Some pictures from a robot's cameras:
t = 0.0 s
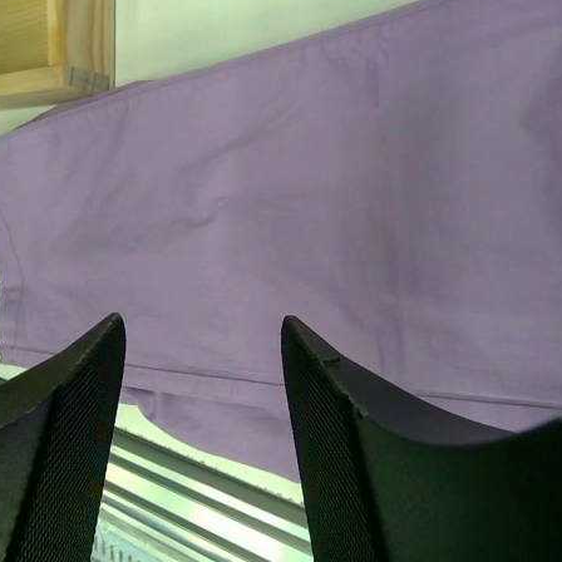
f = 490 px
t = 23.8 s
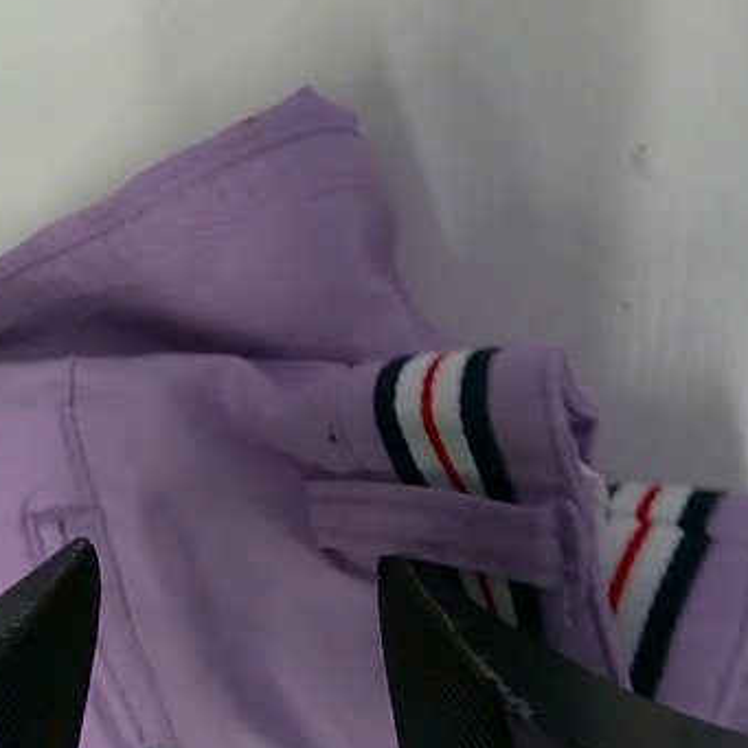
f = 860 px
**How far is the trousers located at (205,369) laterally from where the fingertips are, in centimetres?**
Left 0.6 centimetres

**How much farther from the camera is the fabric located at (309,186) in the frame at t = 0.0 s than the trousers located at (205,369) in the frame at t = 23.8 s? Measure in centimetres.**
11.4 centimetres

